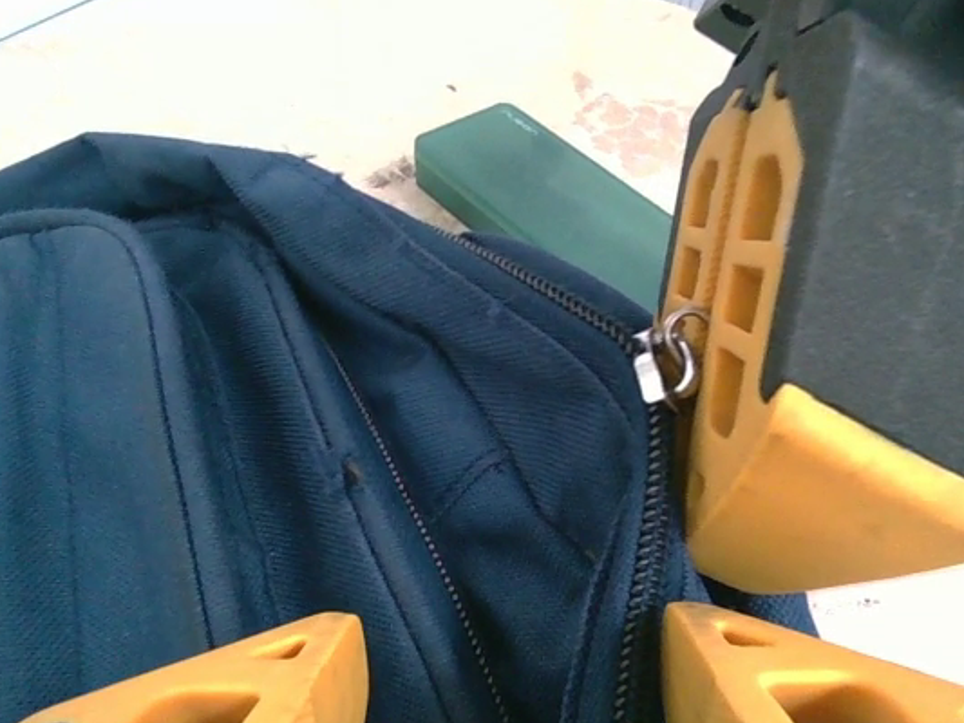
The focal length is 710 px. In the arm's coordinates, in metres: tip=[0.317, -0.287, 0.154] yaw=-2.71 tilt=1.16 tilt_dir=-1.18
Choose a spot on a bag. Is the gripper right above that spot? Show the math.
Bag: pixel (454, 340)
Where the gripper would land: (499, 715)
Error right in the image ≈ -0.012 m
Error up in the image ≈ 0.062 m
Image right, in the arm's axes = (cos(yaw), sin(yaw)) = (cos(-2.71), sin(-2.71)) = (-0.908, -0.418)
Image up, in the arm's axes = (-sin(yaw), cos(yaw)) = (0.418, -0.908)
Move = error right · image right + error up · image up = -0.012 · (-0.908, -0.418) + 0.062 · (0.418, -0.908) = (0.037, -0.051) m
Target = tip + move = (0.317, -0.287) + (0.037, -0.051) = (0.354, -0.338) m
Length of the move = √(0.037² + (-0.051)²) = 0.063 m
Lined up (within 0.02 m)? 0.063 ≥ 0.02, so no
